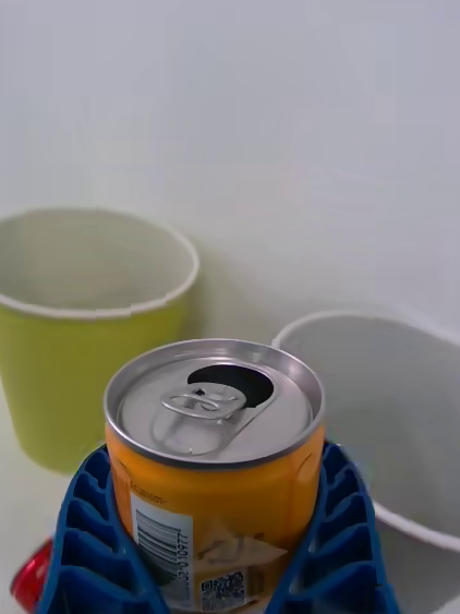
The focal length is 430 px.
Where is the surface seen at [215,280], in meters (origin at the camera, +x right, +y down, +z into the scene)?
(-0.016, -0.029, 0.469)

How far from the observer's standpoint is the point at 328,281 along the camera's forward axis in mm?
402

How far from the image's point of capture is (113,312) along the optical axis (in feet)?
1.038

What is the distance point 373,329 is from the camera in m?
0.375

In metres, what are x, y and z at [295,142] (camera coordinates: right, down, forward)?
(0.057, -0.144, 0.374)

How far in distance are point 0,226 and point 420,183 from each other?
14.98 inches

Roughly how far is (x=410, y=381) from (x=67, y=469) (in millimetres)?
352

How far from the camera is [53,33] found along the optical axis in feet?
1.468

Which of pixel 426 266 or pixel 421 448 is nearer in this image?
pixel 426 266

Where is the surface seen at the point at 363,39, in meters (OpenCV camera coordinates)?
(0.101, -0.203, 0.324)

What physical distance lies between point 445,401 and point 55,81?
51.7 centimetres

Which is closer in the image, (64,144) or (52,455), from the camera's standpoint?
(52,455)

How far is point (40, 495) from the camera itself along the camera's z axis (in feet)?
1.376

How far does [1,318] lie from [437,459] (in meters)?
0.386

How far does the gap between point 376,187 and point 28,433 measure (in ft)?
1.312

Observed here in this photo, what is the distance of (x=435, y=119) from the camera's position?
12.58 inches

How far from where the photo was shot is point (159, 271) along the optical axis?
0.477 metres

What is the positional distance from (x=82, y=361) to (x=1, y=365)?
0.091m

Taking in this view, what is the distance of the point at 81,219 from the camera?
469 millimetres

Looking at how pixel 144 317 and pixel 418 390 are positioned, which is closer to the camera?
pixel 144 317

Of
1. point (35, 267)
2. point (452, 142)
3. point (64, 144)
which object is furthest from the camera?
point (64, 144)

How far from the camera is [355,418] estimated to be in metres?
0.409

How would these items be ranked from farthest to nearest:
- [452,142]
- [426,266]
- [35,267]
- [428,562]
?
[35,267]
[426,266]
[452,142]
[428,562]
